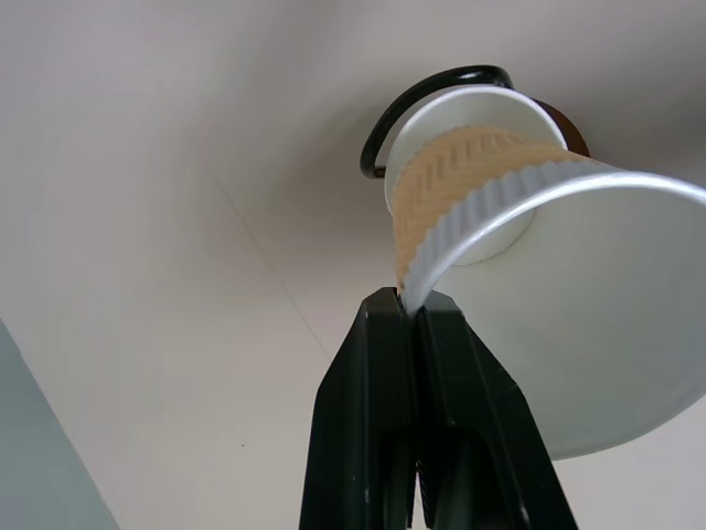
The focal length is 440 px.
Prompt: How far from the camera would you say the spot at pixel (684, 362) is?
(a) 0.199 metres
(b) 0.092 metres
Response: b

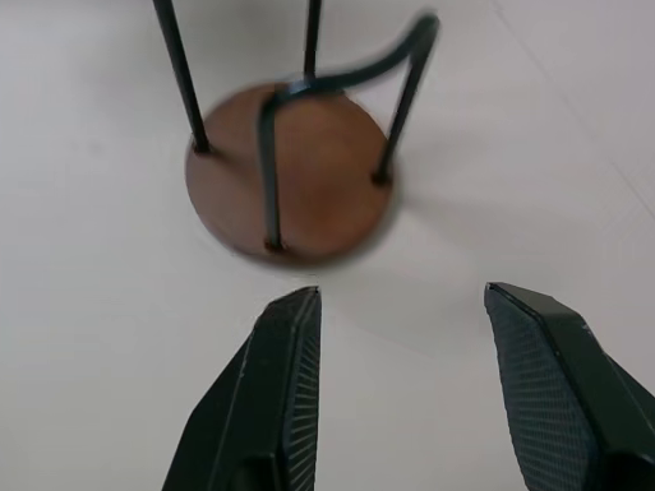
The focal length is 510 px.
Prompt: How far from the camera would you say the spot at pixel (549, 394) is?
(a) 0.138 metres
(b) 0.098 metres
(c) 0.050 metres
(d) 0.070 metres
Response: d

